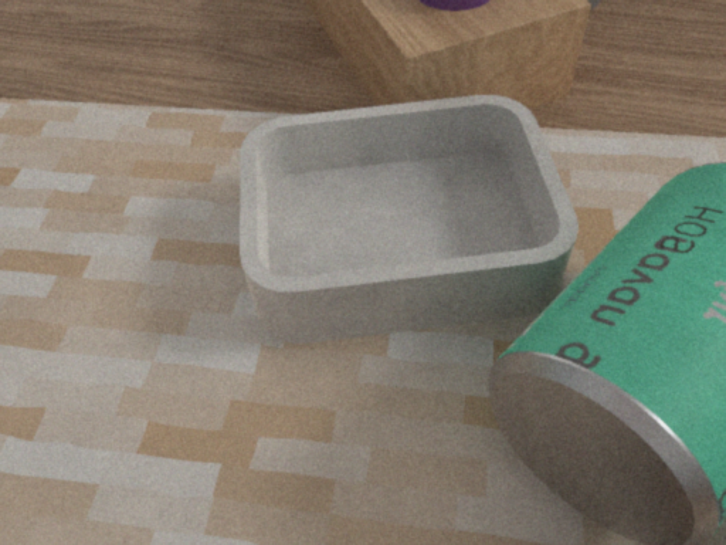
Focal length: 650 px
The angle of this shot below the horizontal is 53 deg.
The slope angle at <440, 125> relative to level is 90 deg.
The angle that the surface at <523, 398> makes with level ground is 90 deg.
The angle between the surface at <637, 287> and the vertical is 66 deg.
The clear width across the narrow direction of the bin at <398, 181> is 0.084 m.
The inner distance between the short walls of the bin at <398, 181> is 0.116 m.
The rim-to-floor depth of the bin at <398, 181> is 0.029 m.
